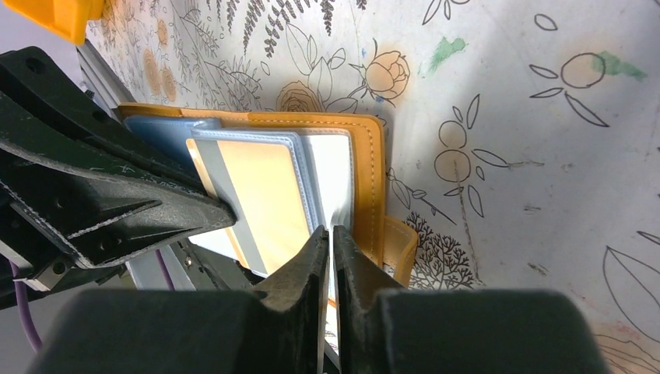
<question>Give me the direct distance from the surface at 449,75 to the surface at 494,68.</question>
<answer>Roughly 13 millimeters.</answer>
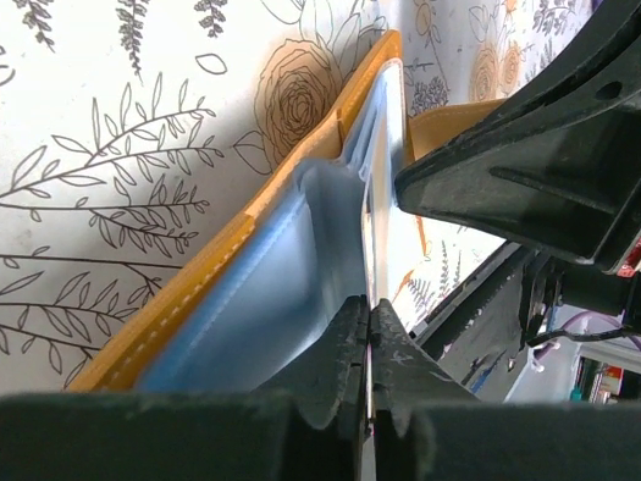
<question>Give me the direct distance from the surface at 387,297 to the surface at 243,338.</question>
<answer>Roughly 99 millimeters.</answer>
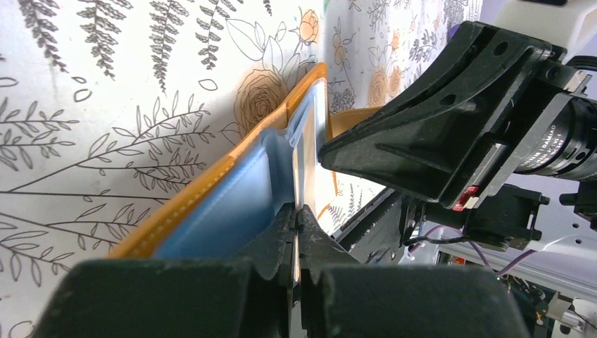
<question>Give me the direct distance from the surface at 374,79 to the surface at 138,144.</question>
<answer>Roughly 203 millimeters.</answer>
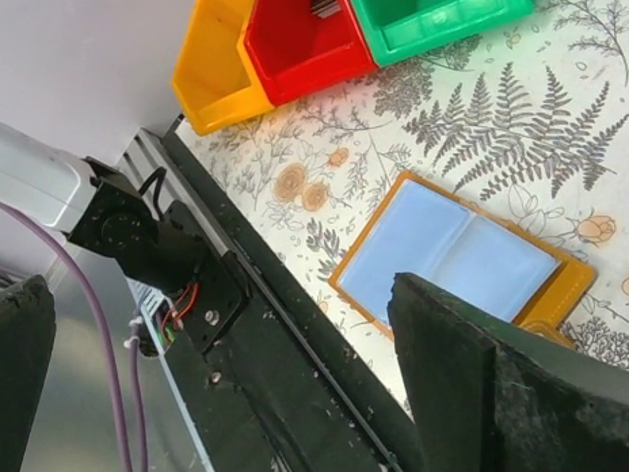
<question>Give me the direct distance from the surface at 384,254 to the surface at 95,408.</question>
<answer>Roughly 387 millimeters.</answer>
